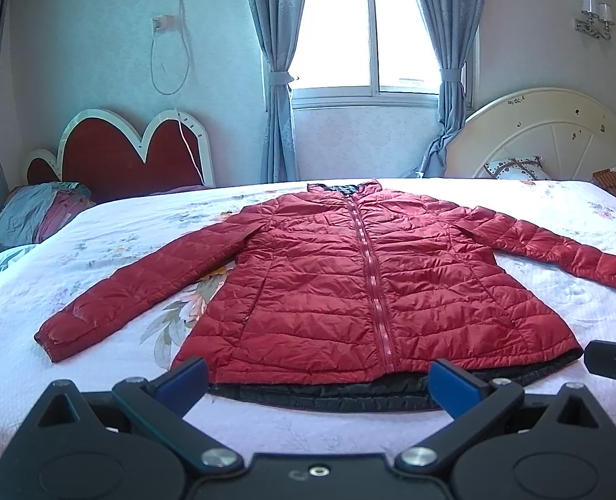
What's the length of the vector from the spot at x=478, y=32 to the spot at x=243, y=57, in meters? About 1.23 metres.
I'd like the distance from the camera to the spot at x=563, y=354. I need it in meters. About 0.30 metres.
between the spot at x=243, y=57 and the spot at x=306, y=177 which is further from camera The spot at x=306, y=177.
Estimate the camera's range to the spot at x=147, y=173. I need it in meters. About 1.68 metres.
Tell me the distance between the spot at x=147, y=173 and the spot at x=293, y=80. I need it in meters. About 0.91 metres.
